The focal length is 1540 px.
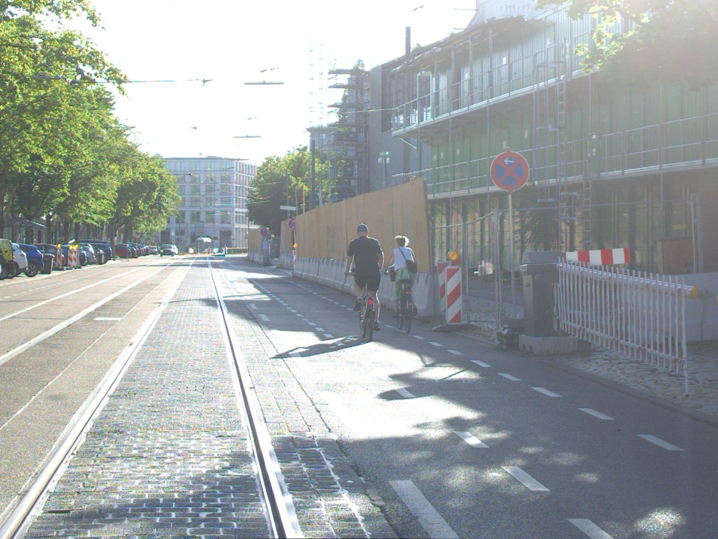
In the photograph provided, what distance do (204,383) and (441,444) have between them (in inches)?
210

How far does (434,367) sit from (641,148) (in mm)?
23171

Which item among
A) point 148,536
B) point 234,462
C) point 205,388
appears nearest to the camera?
point 148,536

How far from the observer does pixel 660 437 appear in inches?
504

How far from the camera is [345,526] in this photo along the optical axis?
28.0 feet

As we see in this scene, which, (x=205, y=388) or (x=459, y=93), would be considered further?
(x=459, y=93)

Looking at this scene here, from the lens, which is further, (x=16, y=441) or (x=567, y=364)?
(x=567, y=364)

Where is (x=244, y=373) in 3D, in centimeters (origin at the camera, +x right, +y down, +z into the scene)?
(-135, 121, 1804)

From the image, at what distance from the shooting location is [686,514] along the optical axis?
358 inches

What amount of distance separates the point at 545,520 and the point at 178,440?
4.05 meters

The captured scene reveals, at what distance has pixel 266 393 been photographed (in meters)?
15.7

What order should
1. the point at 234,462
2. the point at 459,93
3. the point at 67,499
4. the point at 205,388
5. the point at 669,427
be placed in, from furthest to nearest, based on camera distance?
the point at 459,93, the point at 205,388, the point at 669,427, the point at 234,462, the point at 67,499

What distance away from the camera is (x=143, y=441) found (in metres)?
11.9

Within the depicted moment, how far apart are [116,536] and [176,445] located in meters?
3.49

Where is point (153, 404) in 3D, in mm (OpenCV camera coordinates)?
(-1945, 1270, 14525)

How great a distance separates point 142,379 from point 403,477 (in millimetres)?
7352

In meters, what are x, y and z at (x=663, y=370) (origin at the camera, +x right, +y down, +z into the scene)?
(3.70, 1.21, 18.72)

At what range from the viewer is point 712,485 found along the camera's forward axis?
33.4 feet

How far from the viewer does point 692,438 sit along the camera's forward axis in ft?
41.9

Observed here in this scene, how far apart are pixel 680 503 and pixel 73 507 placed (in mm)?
3671

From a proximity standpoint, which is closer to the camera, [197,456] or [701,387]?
[197,456]

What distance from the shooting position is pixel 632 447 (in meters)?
12.0

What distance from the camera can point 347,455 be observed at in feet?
36.6
